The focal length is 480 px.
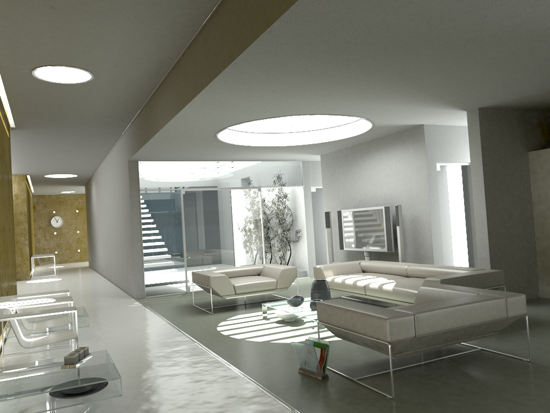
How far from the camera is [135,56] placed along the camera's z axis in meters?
5.46

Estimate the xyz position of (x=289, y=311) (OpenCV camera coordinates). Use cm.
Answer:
(18, 130, 592)

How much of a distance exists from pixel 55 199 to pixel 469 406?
22629 mm

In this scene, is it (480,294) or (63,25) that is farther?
(63,25)

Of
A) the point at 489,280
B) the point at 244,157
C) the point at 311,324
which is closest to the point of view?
the point at 489,280

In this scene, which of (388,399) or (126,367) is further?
(126,367)

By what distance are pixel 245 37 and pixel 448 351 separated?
3.35 m

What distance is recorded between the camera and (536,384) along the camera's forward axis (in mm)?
3509

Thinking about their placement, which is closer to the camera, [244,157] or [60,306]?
[60,306]

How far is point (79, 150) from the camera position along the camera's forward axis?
11.3 metres

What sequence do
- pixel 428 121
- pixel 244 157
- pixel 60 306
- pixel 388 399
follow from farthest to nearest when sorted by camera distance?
pixel 244 157 → pixel 60 306 → pixel 428 121 → pixel 388 399

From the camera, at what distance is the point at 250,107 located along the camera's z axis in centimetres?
573

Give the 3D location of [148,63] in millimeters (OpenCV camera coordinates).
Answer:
(-1513, -1712, 5696)

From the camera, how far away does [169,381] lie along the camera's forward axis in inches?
162

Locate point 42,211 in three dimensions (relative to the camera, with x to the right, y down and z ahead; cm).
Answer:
(-1087, 21, 2223)

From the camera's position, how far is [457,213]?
25.9ft

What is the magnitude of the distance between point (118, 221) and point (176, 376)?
7285 mm

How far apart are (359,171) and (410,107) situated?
2891 mm

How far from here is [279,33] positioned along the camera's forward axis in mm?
3531

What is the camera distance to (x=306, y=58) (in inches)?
162

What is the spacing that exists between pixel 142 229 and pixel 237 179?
2.28 m

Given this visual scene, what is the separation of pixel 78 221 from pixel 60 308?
2016 cm

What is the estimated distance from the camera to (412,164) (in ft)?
25.4
